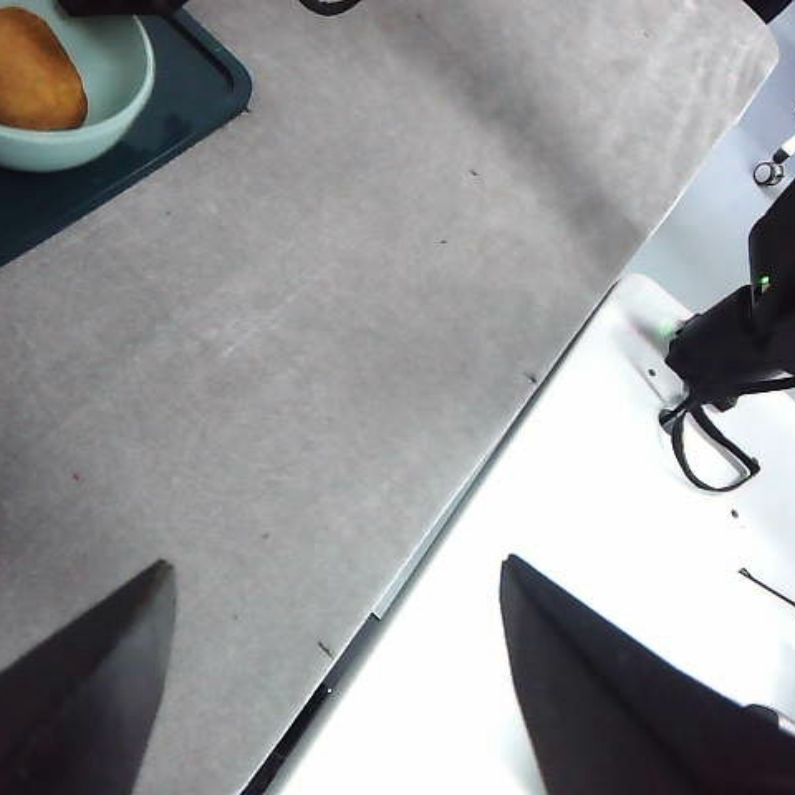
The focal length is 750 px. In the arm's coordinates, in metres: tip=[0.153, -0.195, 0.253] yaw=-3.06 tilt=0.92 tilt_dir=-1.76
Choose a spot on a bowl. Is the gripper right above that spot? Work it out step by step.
Bowl: pixel (115, 125)
Spot straight below the gripper: (164, 735)
Error right in the image ≈ -0.062 m
Error up in the image ≈ 0.263 m
Image right, in the arm's axes = (cos(yaw), sin(yaw)) = (cos(-3.06), sin(-3.06)) = (-0.997, -0.082)
Image up, in the arm's axes = (-sin(yaw), cos(yaw)) = (0.082, -0.997)
Move = error right · image right + error up · image up = -0.062 · (-0.997, -0.082) + 0.263 · (0.082, -0.997) = (0.083, -0.257) m
New position = tip + move = (0.153, -0.195) + (0.083, -0.257) = (0.236, -0.452) m
Distance to move = √(0.083² + (-0.257)²) = 0.270 m
Lined up (within 0.02 m)? 0.270 ≥ 0.02, so no
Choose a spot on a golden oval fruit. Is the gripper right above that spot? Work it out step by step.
Golden oval fruit: pixel (20, 68)
Spot straight below the gripper: (164, 735)
Error right in the image ≈ -0.109 m
Error up in the image ≈ 0.289 m
Image right, in the arm's axes = (cos(yaw), sin(yaw)) = (cos(-3.06), sin(-3.06)) = (-0.997, -0.082)
Image up, in the arm's axes = (-sin(yaw), cos(yaw)) = (0.082, -0.997)
Move = error right · image right + error up · image up = -0.109 · (-0.997, -0.082) + 0.289 · (0.082, -0.997) = (0.132, -0.279) m
New position = tip + move = (0.153, -0.195) + (0.132, -0.279) = (0.285, -0.474) m
Distance to move = √(0.132² + (-0.279)²) = 0.309 m
Lined up (within 0.02 m)? 0.309 ≥ 0.02, so no
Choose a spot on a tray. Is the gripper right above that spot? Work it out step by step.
Tray: pixel (12, 191)
Spot straight below the gripper: (164, 735)
Error right in the image ≈ -0.109 m
Error up in the image ≈ 0.255 m
Image right, in the arm's axes = (cos(yaw), sin(yaw)) = (cos(-3.06), sin(-3.06)) = (-0.997, -0.082)
Image up, in the arm's axes = (-sin(yaw), cos(yaw)) = (0.082, -0.997)
Move = error right · image right + error up · image up = -0.109 · (-0.997, -0.082) + 0.255 · (0.082, -0.997) = (0.130, -0.245) m
New position = tip + move = (0.153, -0.195) + (0.130, -0.245) = (0.283, -0.440) m
Distance to move = √(0.130² + (-0.245)²) = 0.277 m
Lined up (within 0.02 m)? 0.277 ≥ 0.02, so no
